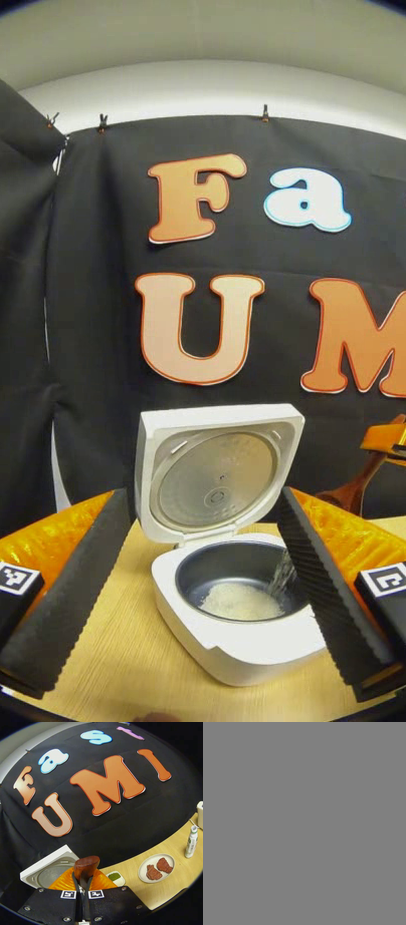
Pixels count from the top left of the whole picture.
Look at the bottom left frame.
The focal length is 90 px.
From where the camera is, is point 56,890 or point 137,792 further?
point 137,792

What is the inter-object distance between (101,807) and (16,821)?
830 millimetres

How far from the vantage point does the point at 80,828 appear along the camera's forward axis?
57.3 centimetres

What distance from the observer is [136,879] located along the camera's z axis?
369mm

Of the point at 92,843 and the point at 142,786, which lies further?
the point at 92,843

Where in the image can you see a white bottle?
[191, 841]

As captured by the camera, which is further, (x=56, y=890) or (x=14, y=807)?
(x=14, y=807)

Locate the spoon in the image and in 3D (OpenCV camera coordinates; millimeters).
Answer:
[86,865], at (-15, 54, 90)

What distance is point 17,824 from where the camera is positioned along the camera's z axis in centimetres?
60.1

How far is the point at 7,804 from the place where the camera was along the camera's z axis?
1.737 ft

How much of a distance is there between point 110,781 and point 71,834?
0.456 m

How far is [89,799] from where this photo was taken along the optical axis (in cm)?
49.6

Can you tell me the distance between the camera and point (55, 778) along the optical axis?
0.465 m

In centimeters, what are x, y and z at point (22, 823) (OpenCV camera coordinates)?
(-73.3, -0.4, 60.8)

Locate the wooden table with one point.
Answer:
(170, 891)

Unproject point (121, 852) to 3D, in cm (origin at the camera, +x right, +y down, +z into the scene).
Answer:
(15.3, 23.0, 61.0)

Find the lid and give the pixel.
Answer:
[47, 873]

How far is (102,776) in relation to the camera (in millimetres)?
445

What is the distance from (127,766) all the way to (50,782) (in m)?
0.505

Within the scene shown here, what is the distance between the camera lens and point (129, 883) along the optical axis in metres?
0.366

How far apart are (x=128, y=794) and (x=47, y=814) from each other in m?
0.567

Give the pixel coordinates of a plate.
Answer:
(158, 858)
